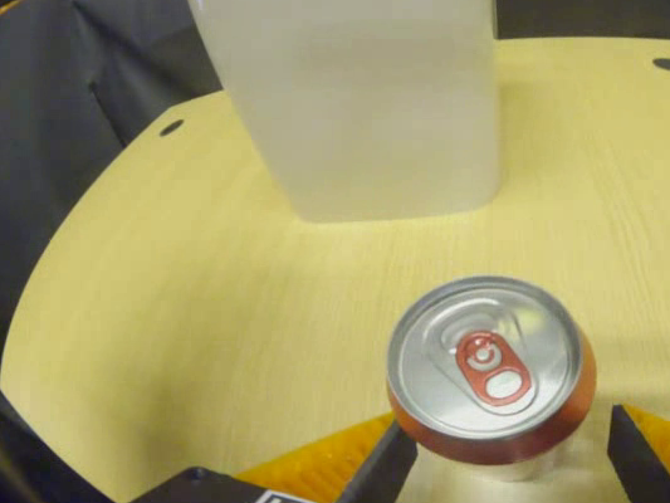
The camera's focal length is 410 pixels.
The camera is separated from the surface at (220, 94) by 28.9 in.
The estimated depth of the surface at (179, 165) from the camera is 21.4 in.
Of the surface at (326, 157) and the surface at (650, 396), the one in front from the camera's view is the surface at (650, 396).
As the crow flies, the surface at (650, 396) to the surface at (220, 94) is 32.9 in.
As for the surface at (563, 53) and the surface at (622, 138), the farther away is the surface at (563, 53).
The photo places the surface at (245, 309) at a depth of 11.8 in.
